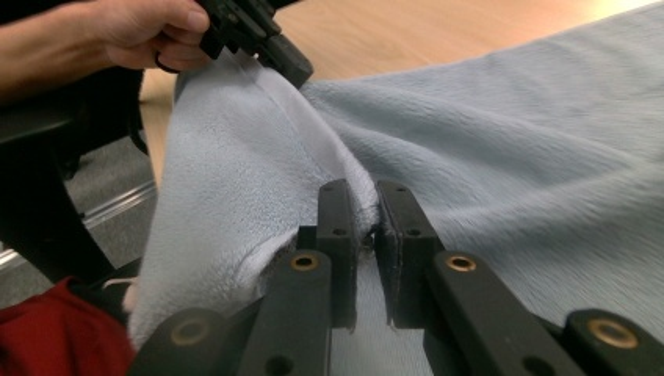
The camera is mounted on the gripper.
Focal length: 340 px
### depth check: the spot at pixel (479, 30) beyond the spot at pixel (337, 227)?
Yes.

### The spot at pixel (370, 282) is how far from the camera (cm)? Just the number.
17

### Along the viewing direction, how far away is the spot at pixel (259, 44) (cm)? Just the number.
26

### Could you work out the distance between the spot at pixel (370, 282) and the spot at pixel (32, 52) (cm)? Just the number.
35

